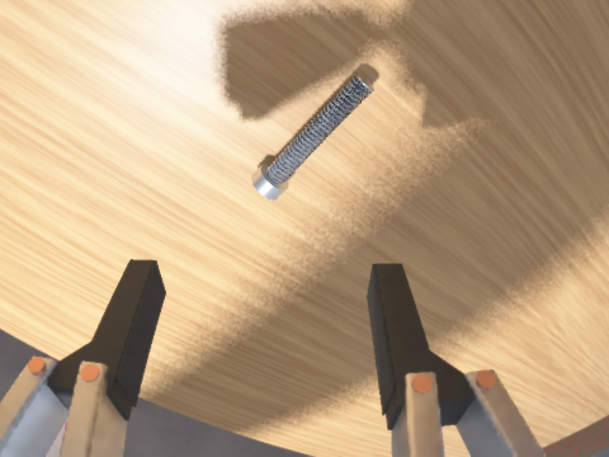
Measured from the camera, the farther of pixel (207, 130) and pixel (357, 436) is pixel (357, 436).
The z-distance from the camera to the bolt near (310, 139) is seventeen centimetres.
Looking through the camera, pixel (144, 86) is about sixteen centimetres away.
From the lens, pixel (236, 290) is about twenty-four centimetres away.
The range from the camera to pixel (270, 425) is thirty-seven centimetres.
